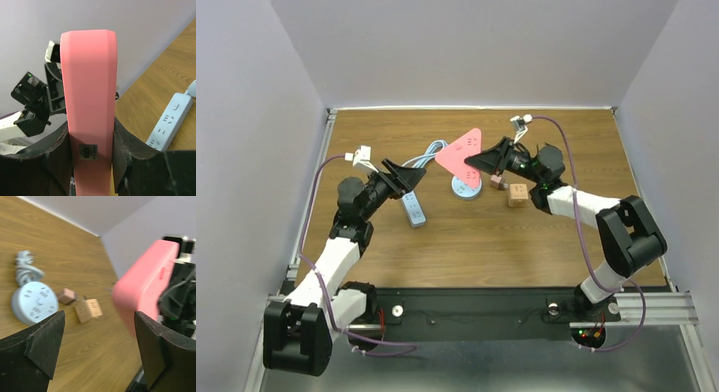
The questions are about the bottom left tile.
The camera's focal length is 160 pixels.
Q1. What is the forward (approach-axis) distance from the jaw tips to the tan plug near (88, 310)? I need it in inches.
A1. roughly 7.1 in

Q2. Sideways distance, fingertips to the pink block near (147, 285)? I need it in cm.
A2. 4.7 cm to the right

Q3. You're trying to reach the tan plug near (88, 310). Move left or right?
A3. left

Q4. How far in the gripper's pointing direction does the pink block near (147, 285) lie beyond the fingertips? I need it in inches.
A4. roughly 0.9 in

